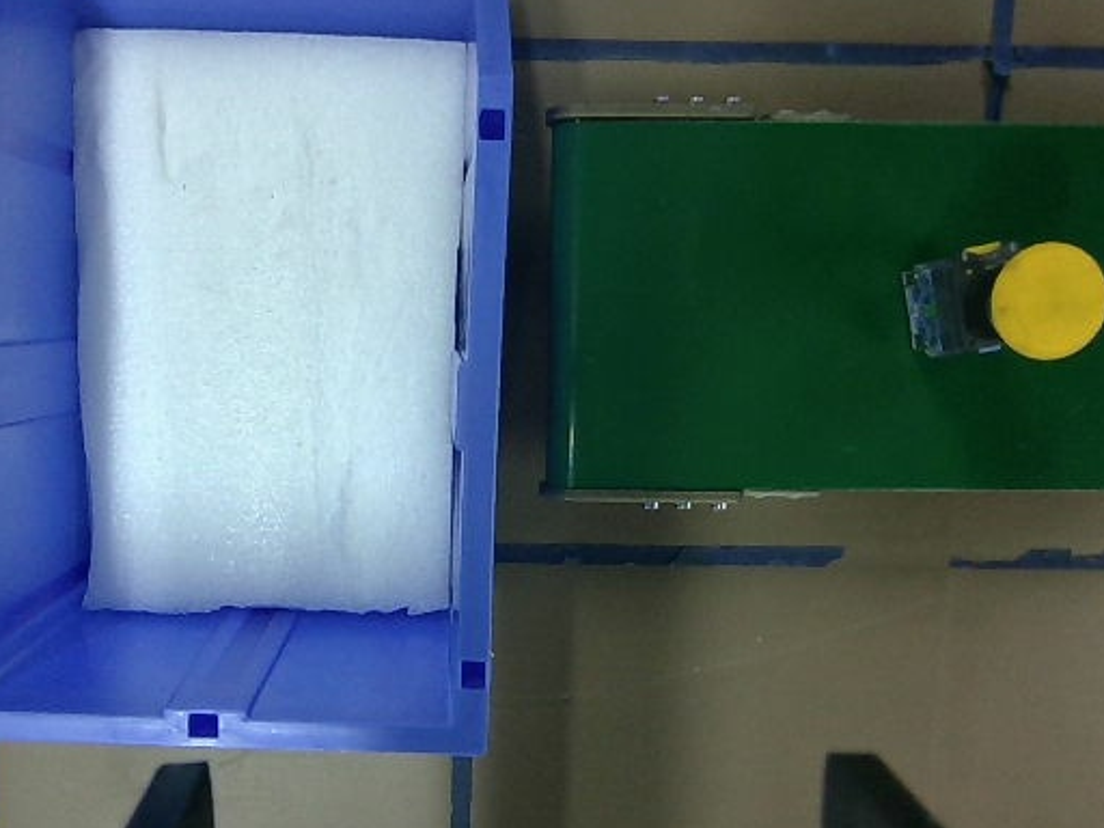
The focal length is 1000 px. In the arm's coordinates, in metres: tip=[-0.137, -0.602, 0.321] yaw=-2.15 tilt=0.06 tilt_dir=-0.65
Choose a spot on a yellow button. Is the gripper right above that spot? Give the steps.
Yellow button: at (1046, 305)
Spot straight below the gripper: (471, 563)
Offset right in the picture ≈ 0.190 m
Offset up in the picture ≈ 0.084 m
Picture right, in the arm's axes = (cos(yaw), sin(yaw)) = (cos(-2.15), sin(-2.15)) = (-0.547, -0.837)
Picture up, in the arm's axes = (-sin(yaw), cos(yaw)) = (0.837, -0.547)
Move = offset right * picture right + offset up * picture up = 0.190 * (-0.547, -0.837) + 0.084 * (0.837, -0.547) = (-0.034, -0.205) m
Target = tip + move = (-0.137, -0.602) + (-0.034, -0.205) = (-0.171, -0.807) m
Length of the move = sqrt((-0.034)^2 + (-0.205)^2) = 0.208 m
Lined up (within 0.02 m)? 0.208 >= 0.02, so no
